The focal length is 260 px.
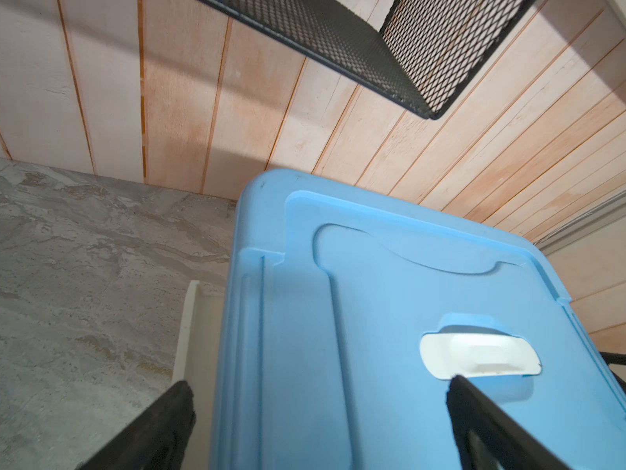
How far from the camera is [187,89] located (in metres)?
0.270

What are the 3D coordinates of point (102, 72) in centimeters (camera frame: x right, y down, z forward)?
(-19.0, -13.7, 24.6)

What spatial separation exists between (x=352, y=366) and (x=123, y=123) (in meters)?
0.315

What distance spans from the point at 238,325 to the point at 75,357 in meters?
0.202

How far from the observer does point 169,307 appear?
0.275 metres

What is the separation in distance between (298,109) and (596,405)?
0.367 metres

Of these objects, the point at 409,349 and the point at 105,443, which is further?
the point at 105,443

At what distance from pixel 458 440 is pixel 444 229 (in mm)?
183

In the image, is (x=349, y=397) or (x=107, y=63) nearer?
(x=349, y=397)

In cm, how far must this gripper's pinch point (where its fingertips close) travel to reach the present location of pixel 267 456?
3.1

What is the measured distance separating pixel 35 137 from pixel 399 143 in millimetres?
416

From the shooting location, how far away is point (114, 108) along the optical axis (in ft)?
0.887

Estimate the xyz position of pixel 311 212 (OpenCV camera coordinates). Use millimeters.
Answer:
(-1, -14, 178)

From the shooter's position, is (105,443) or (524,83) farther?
(524,83)

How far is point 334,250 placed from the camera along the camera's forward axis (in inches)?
6.64

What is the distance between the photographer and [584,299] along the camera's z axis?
628 mm

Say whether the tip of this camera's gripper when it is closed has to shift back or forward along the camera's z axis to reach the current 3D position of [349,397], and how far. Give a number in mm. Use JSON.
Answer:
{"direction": "forward", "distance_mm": 29}

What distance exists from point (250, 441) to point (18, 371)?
0.233 meters

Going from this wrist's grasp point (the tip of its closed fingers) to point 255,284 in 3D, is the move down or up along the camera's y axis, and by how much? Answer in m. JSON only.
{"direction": "up", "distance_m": 0.029}

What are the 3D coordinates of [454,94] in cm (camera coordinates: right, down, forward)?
(7.8, -7.2, 14.5)

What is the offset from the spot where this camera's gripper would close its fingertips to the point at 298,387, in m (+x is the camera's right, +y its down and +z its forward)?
(-0.008, 0.010, 0.023)

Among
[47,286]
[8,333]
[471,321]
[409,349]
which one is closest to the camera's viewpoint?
[409,349]

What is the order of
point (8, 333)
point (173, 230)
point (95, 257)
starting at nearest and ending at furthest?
point (8, 333) < point (95, 257) < point (173, 230)

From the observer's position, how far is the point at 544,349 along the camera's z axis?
205mm

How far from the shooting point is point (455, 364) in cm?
15.8

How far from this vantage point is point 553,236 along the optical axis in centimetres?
67.3

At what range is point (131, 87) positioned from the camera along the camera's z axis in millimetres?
259
